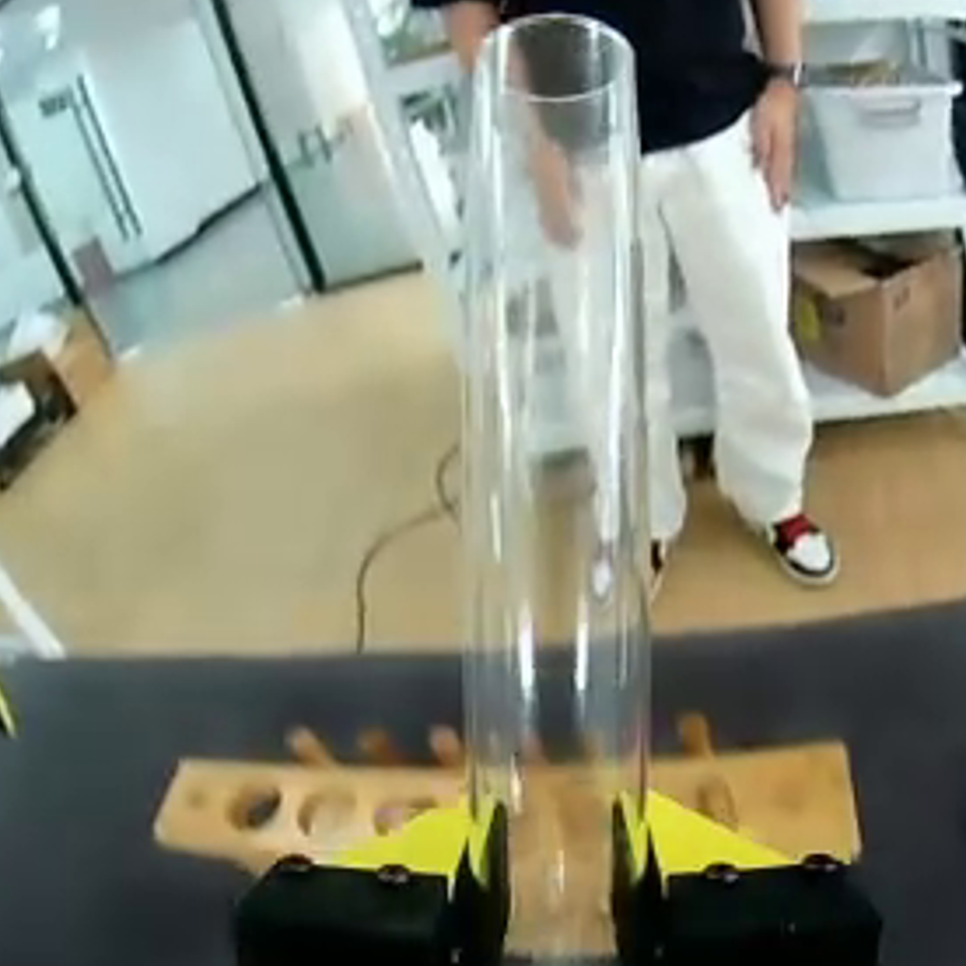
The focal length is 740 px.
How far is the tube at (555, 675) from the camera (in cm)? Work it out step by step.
True span ≈ 2.3 cm
Edge pixels: (467, 675), (645, 675)
Span in the image = 645 - 467 = 178 px
Distance from the camera = focal length * true span / span in the image = 740 * 2.3 / 178 = 9.6 cm
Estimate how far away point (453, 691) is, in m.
0.362
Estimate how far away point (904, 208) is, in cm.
120.4
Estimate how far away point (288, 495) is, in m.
2.040
